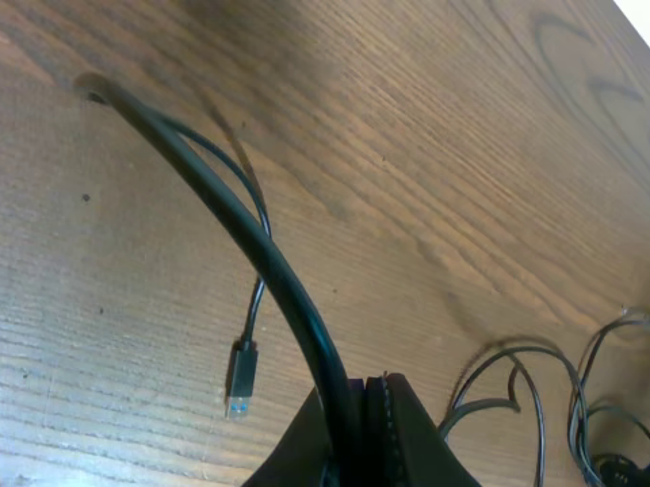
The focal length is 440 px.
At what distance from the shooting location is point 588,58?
43.0cm

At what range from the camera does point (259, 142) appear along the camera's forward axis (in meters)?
0.273

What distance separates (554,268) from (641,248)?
17.0cm

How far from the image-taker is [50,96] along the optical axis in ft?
0.739

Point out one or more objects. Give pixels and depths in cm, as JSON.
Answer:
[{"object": "plug", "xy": [241, 386], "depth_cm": 27.2}]

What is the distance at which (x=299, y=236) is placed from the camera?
28.7 cm

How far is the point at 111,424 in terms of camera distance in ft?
0.794

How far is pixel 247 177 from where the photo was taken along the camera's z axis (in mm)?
270

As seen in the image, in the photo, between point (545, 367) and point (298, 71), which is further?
point (545, 367)

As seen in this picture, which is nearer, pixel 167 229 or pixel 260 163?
pixel 167 229

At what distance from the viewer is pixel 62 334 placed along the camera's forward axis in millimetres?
231

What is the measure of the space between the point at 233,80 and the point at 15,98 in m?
0.106

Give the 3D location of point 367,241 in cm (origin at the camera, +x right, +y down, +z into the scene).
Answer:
(3.1, -0.1, 31.1)

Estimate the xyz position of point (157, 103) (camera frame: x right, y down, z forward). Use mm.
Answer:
(-90, -76, 247)

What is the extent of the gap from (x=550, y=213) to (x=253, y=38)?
30.9cm

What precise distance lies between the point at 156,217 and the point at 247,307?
0.242 feet

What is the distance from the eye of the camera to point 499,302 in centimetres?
37.5

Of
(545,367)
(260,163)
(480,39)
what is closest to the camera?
(260,163)
